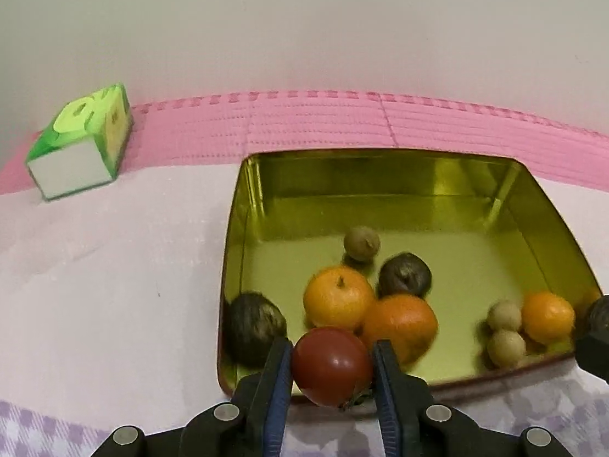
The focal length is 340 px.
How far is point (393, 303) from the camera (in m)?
0.175
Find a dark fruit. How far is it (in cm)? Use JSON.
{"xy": [403, 273], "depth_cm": 20.6}
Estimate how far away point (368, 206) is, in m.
0.277
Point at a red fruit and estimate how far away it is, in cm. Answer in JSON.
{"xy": [330, 360], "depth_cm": 10.4}
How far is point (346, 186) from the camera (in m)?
0.272
